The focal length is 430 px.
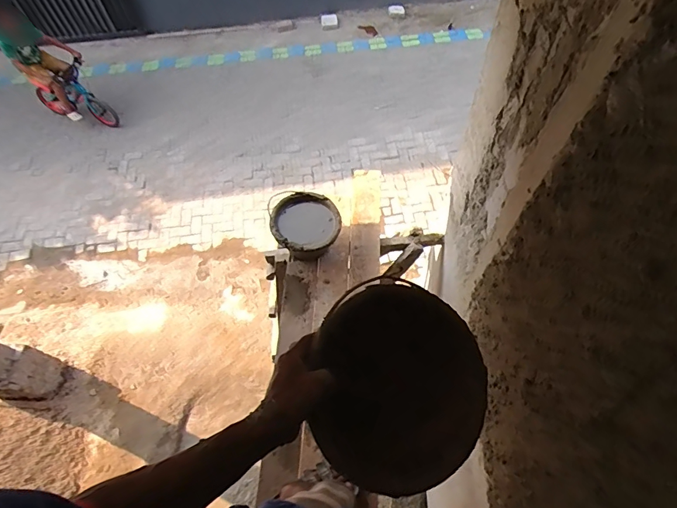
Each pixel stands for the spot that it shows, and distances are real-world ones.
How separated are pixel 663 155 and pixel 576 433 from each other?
0.476m

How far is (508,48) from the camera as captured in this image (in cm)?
102.0

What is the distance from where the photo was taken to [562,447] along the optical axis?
0.768m

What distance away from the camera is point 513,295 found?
99.8cm

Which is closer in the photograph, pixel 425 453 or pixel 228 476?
pixel 228 476

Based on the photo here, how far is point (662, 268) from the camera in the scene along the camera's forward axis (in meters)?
0.511

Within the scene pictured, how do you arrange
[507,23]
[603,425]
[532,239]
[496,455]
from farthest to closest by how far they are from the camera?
[496,455]
[507,23]
[532,239]
[603,425]

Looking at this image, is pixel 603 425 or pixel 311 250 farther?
pixel 311 250

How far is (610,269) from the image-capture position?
2.041ft

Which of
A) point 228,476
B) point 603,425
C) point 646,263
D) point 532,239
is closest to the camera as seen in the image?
point 228,476

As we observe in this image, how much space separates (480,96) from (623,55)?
2.068ft

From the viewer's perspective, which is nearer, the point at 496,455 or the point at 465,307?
the point at 496,455

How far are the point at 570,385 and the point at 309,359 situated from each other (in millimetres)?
497

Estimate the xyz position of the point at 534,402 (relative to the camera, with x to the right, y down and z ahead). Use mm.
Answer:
(414, 314, 901)

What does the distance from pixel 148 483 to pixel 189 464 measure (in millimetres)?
43

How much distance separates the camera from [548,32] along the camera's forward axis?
2.718ft

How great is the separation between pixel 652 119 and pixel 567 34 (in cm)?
32.9

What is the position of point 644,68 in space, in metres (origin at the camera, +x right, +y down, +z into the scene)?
(0.383, -0.232, 0.534)

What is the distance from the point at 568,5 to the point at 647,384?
0.651m

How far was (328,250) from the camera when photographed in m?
1.645

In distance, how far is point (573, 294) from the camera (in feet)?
2.411

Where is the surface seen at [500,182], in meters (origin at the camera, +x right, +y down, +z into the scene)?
(0.433, -0.190, 1.140)

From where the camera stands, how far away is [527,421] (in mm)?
928
